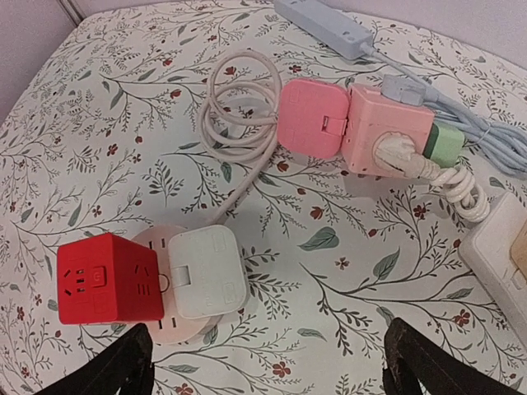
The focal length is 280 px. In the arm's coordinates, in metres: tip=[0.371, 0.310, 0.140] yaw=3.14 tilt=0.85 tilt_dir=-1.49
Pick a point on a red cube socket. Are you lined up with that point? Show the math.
Red cube socket: at (107, 273)
Spot straight below the gripper: (283, 324)
Gap right in the picture ≈ -0.105 m
Gap up in the picture ≈ 0.029 m
Picture right, in the arm's axes = (cos(yaw), sin(yaw)) = (cos(3.14), sin(3.14)) = (-1.000, 0.002)
Picture up, in the arm's axes = (-sin(yaw), cos(yaw)) = (-0.002, -1.000)
Move = gap right × picture right + gap up × picture up = -0.105 × (-1.000, 0.002) + 0.029 × (-0.002, -1.000) = (0.105, -0.029) m
New position = tip + move = (0.371, 0.310) + (0.105, -0.029) = (0.476, 0.281) m
Distance to move = √(0.105² + (-0.029)²) = 0.109 m
Lined up (within 0.02 m)? 0.109 ≥ 0.02, so no
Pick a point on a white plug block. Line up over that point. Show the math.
White plug block: at (207, 269)
Spot straight below the gripper: (283, 324)
Gap right in the picture ≈ -0.050 m
Gap up in the picture ≈ 0.041 m
Picture right, in the arm's axes = (cos(yaw), sin(yaw)) = (cos(3.14), sin(3.14)) = (-1.000, 0.002)
Picture up, in the arm's axes = (-sin(yaw), cos(yaw)) = (-0.002, -1.000)
Move = gap right × picture right + gap up × picture up = -0.050 × (-1.000, 0.002) + 0.041 × (-0.002, -1.000) = (0.050, -0.041) m
New position = tip + move = (0.371, 0.310) + (0.050, -0.041) = (0.421, 0.269) m
Distance to move = √(0.050² + (-0.041)²) = 0.065 m
Already lined up (within 0.02 m)? 0.065 ≥ 0.02, so no
